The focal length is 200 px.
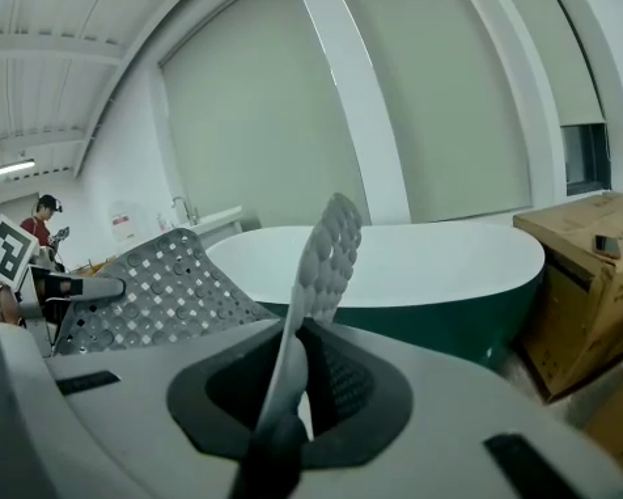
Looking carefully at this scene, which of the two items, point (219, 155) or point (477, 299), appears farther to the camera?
point (219, 155)

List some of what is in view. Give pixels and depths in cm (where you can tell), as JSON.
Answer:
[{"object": "tub", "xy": [406, 265], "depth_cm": 89.6}, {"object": "person", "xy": [46, 219]}]

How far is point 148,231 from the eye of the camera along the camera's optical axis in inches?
70.98

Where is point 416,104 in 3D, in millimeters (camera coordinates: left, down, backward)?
(-583, -763, -825)

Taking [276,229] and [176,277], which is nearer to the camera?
[176,277]

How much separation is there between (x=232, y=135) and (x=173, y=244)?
1.292 meters

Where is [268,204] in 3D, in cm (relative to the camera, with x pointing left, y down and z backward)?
(30.0, -31.1, -134.2)

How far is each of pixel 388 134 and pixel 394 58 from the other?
498mm

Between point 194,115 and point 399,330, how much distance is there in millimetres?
1937

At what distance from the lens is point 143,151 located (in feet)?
4.650

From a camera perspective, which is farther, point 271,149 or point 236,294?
point 271,149

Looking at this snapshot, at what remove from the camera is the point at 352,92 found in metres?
0.793

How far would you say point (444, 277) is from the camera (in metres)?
0.765

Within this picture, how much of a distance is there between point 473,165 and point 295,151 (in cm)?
105.2

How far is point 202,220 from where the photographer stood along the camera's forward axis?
1416 mm

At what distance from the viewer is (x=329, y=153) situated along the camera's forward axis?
3.539 feet

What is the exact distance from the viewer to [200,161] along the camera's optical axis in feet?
4.605

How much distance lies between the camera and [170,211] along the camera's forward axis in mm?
1536
